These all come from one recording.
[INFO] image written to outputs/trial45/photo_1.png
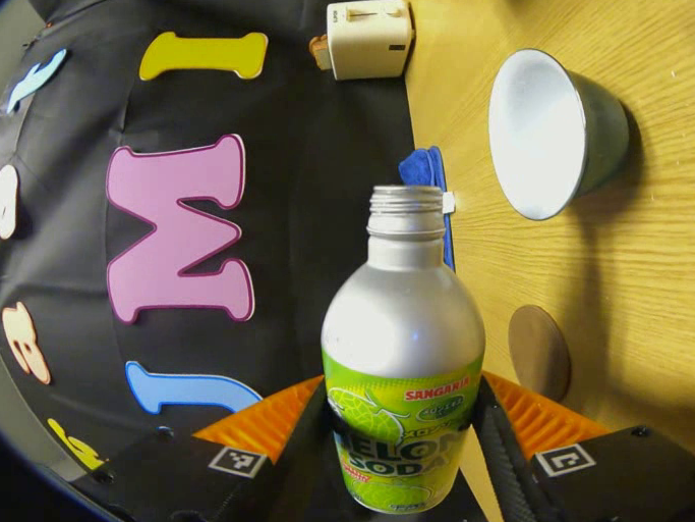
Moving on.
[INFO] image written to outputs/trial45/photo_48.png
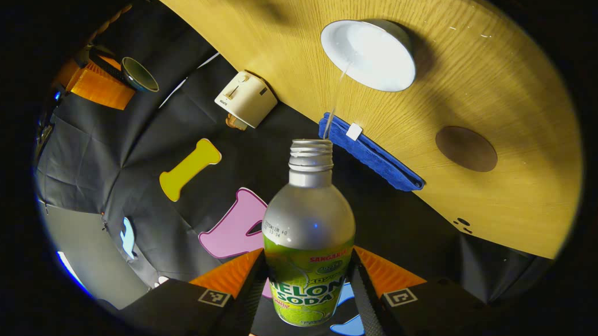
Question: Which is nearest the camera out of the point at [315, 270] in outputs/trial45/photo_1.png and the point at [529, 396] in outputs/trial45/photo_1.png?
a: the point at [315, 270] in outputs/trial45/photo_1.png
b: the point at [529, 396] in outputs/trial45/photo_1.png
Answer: b: the point at [529, 396] in outputs/trial45/photo_1.png

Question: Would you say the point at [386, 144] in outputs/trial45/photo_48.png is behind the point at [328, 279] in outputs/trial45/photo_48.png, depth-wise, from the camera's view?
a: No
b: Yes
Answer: b: Yes

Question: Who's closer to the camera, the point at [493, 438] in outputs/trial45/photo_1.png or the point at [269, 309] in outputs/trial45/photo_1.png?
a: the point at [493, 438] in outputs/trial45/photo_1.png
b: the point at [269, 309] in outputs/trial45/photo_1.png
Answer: a: the point at [493, 438] in outputs/trial45/photo_1.png

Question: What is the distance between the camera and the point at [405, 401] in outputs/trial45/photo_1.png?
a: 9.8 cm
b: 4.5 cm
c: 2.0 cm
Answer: a: 9.8 cm

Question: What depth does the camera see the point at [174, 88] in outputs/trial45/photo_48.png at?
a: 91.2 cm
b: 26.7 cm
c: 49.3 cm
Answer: c: 49.3 cm

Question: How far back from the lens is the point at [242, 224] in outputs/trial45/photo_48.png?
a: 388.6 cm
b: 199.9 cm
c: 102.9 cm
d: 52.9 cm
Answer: d: 52.9 cm

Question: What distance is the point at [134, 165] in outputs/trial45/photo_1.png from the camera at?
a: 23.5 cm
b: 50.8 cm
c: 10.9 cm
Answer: b: 50.8 cm

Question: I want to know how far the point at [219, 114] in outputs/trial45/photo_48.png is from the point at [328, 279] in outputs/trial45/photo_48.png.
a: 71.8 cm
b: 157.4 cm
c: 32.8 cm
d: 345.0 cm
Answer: a: 71.8 cm

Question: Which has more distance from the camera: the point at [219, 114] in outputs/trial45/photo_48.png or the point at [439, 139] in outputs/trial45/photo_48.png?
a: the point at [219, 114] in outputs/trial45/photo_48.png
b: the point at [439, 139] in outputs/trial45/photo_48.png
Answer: a: the point at [219, 114] in outputs/trial45/photo_48.png

